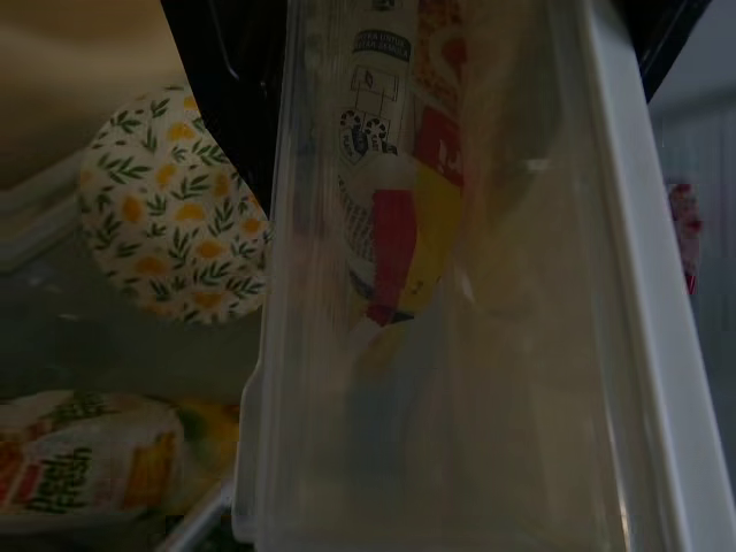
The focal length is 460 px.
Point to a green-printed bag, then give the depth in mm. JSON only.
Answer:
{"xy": [81, 459], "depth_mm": 171}

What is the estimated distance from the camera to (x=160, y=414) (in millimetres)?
200

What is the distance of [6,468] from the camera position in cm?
16.1

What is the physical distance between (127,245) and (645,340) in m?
0.219

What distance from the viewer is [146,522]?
0.616 feet

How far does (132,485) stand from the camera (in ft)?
0.590

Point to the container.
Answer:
(461, 288)

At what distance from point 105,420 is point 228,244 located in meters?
0.106

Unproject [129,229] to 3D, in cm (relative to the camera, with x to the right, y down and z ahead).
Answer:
(-11.4, -2.6, 21.5)

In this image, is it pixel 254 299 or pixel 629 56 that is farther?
pixel 254 299

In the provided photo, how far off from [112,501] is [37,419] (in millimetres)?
46

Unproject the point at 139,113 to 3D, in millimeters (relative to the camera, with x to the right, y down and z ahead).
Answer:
(-109, -81, 215)

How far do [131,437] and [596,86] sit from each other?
0.646ft

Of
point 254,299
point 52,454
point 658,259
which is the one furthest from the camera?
point 254,299

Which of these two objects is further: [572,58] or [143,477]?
[143,477]

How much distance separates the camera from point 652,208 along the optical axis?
0.198ft

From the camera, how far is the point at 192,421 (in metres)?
0.207

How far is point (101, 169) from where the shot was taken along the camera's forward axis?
0.205 m

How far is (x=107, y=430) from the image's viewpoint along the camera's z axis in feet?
0.589
